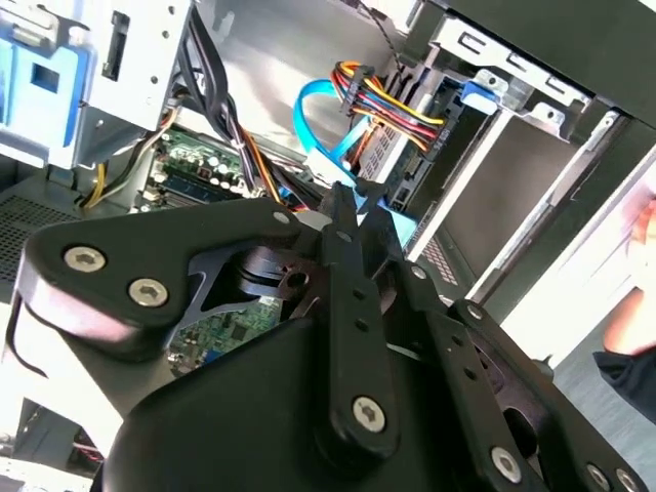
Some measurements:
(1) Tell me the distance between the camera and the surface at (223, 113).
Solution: I'd estimate 27.3 centimetres.
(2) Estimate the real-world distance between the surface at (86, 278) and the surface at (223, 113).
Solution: Around 22.9 centimetres.
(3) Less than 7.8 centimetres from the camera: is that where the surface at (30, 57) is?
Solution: No
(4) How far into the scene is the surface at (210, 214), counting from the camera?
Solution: About 9.8 centimetres from the camera.
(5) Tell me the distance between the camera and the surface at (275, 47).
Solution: About 32.4 centimetres from the camera.
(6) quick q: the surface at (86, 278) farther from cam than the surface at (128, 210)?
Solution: No
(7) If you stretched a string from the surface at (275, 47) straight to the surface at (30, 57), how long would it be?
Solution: Roughly 19.3 centimetres in a straight line.
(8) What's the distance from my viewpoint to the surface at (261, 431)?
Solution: About 6.1 centimetres.
